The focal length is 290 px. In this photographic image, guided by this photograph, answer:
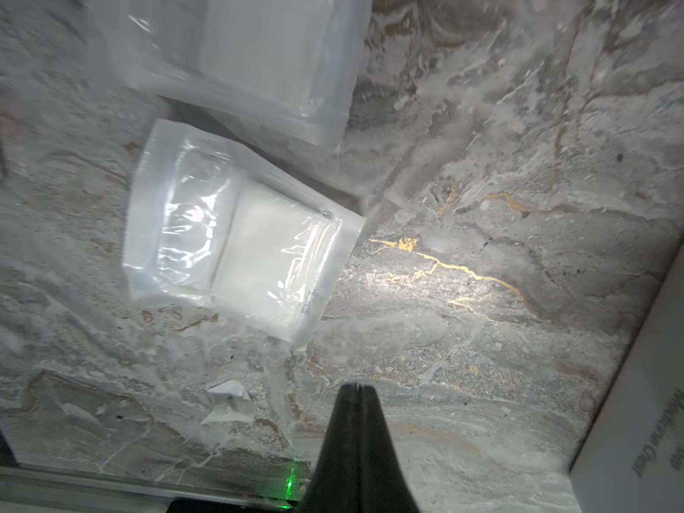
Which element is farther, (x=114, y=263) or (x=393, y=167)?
(x=114, y=263)

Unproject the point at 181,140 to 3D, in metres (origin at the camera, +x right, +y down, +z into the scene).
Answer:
(-0.081, -0.055, 0.148)

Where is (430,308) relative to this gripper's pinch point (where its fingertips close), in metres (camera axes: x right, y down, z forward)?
(0.046, -0.017, 0.072)

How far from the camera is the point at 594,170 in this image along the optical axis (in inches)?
5.04

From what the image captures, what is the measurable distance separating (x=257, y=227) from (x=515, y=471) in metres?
0.251

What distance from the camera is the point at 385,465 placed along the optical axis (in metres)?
0.065

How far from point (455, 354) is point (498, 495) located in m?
0.140

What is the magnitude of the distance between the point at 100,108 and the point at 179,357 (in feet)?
0.482

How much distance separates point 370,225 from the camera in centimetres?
15.3

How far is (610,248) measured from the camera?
14.2 centimetres

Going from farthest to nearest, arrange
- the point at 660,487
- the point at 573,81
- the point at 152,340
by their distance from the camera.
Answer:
the point at 152,340 → the point at 660,487 → the point at 573,81

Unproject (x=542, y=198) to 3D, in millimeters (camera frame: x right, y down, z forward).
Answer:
(101, -27, 136)

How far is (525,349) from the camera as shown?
0.565 ft

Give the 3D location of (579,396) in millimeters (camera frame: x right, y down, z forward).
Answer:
(156, 85, 181)

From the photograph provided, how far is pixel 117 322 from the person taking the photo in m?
0.202

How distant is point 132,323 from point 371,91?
0.201 metres

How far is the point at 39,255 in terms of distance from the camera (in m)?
0.188

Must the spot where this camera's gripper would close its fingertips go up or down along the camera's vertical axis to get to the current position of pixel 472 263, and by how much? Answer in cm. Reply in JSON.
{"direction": "up", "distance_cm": 4.3}

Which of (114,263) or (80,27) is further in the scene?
(114,263)

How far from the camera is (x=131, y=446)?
255 mm

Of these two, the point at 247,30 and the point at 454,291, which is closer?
the point at 247,30

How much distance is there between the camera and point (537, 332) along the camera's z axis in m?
0.167

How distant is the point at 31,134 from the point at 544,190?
26.4cm

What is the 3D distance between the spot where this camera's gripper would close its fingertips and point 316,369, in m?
0.107

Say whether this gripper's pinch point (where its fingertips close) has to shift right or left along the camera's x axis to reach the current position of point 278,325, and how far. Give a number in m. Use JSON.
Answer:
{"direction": "left", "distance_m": 0.046}

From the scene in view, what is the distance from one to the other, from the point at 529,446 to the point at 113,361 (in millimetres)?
302

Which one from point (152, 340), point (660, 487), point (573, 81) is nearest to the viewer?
point (573, 81)
